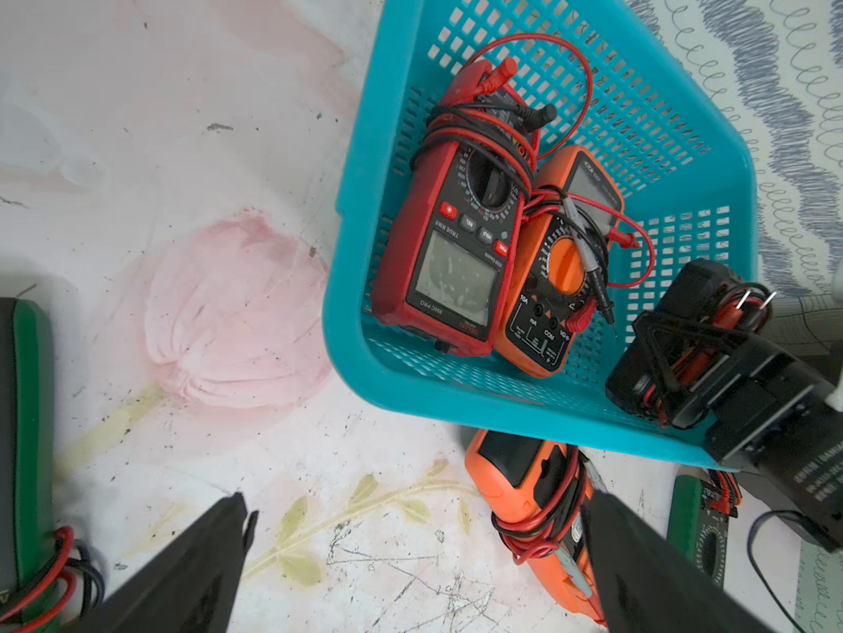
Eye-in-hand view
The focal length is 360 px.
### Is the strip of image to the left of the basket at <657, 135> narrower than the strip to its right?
No

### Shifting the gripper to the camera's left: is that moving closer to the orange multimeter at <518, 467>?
No

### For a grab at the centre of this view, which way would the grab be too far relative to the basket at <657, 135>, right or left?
Left

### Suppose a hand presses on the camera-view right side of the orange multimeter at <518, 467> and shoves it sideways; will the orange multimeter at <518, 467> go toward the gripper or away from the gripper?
Toward the gripper

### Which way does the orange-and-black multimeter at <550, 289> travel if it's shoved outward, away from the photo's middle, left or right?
Right

